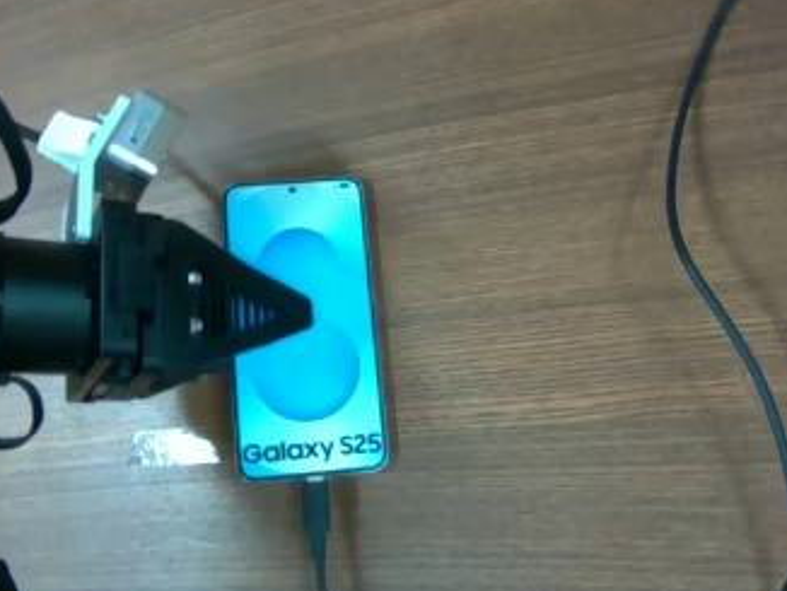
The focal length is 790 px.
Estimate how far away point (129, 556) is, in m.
0.399
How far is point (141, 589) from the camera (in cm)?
39.4
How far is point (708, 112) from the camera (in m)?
0.352
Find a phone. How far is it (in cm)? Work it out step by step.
Pixel: (312, 423)
Edge pixels: (291, 182), (316, 473)
Span in the image = sqrt((316 - 291)**2 + (473 - 182)**2) = 292 px
Physical span ~ 14.1 cm
Distance from the camera = focal length * physical span / span in the image = 790 * 14.1 / 292 = 38.1 cm
